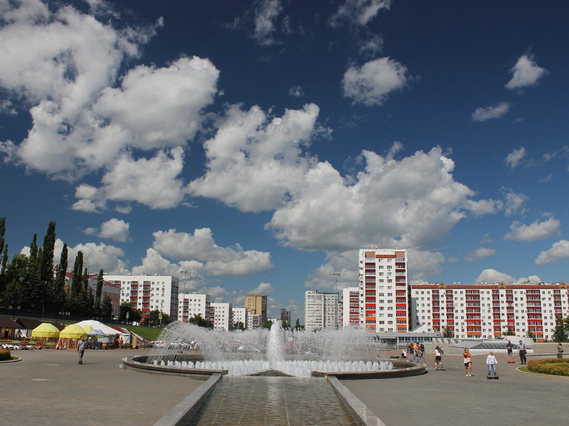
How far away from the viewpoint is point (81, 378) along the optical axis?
19257 mm

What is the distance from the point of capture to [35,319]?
2549 inches

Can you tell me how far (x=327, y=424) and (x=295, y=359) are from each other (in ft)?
84.2

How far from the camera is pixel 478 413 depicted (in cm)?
1278

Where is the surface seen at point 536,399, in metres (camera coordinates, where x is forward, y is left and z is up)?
(15.90, -8.34, -6.18)

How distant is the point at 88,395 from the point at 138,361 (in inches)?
521

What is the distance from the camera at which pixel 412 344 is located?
38.7 metres

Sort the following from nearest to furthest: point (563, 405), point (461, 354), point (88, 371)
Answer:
point (563, 405), point (88, 371), point (461, 354)

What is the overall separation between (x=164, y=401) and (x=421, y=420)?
710cm

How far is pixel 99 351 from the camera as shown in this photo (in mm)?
44000

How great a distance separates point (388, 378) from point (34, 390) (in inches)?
577

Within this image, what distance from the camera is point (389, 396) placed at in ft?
51.9

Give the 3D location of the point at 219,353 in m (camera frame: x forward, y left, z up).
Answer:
(38.83, 5.36, -11.55)

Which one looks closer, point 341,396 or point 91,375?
point 341,396

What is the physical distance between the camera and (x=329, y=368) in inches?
1064

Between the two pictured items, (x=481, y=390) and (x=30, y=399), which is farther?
(x=481, y=390)

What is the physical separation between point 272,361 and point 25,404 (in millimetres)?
21028

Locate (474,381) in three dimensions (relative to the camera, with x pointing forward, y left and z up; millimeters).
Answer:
(22485, -8920, -7914)

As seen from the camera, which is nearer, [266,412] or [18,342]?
[266,412]

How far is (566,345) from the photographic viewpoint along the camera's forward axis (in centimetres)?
7911

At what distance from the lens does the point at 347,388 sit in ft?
57.9

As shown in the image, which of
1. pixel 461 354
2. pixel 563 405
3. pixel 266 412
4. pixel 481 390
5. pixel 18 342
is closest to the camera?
pixel 266 412

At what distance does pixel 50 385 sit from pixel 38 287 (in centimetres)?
6831
